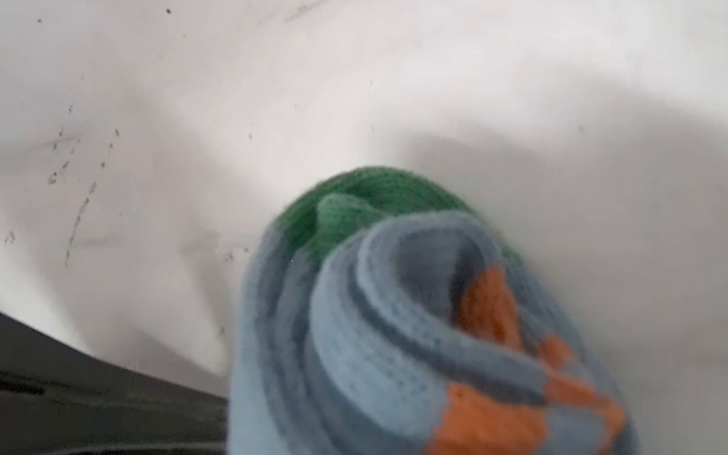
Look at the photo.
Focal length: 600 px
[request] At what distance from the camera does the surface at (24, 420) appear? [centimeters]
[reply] Estimated at 11.8 cm.
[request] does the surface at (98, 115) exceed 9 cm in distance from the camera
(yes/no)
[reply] yes
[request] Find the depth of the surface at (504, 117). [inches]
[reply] 4.3 in from the camera.
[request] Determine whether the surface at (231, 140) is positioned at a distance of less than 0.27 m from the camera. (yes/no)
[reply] yes
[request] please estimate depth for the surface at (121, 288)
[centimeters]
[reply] 18.4 cm.
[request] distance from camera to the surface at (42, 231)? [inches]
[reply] Approximately 8.5 in.
